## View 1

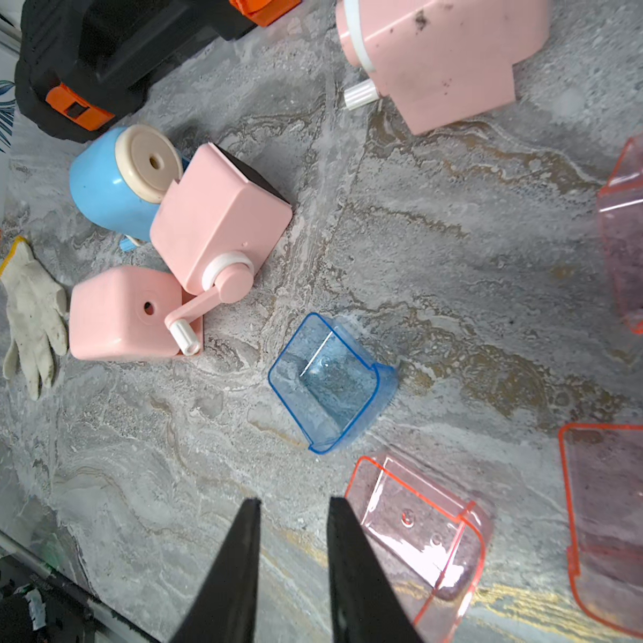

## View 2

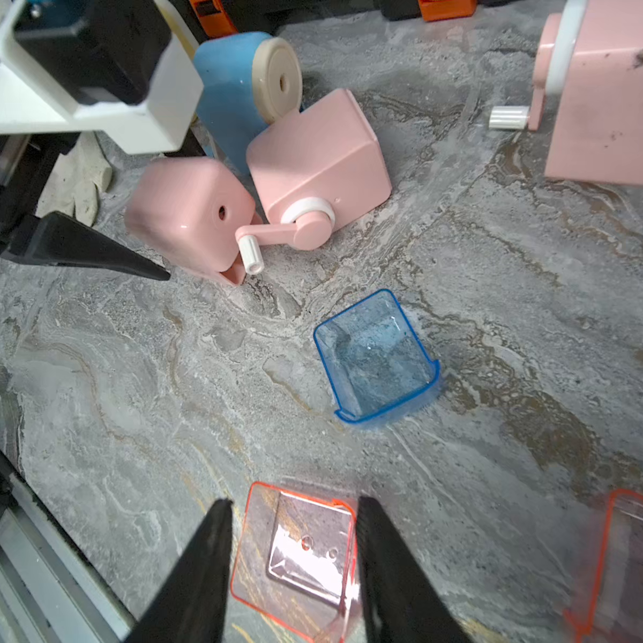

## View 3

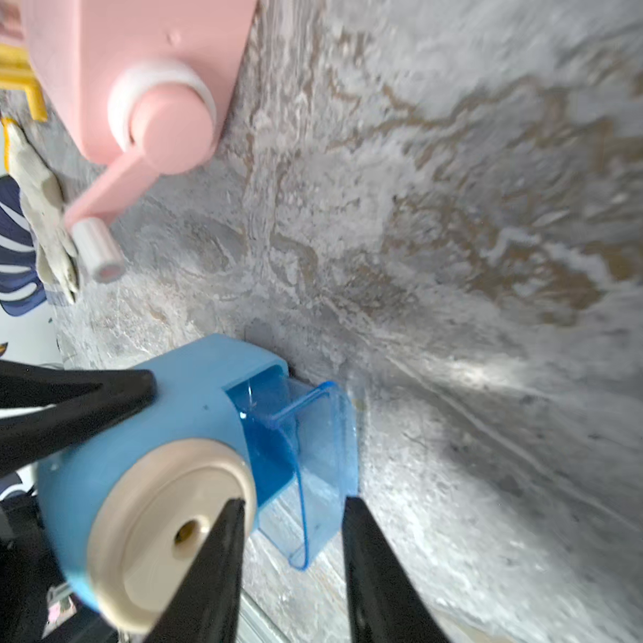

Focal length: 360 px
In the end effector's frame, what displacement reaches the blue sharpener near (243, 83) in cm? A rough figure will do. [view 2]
4 cm to the left, 11 cm up and 20 cm forward from the fingertips.

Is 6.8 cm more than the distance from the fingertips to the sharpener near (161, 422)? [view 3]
yes

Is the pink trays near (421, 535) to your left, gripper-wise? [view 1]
no

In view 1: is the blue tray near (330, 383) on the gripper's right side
yes

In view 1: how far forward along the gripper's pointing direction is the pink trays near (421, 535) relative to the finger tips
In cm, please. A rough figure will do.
5 cm or so.

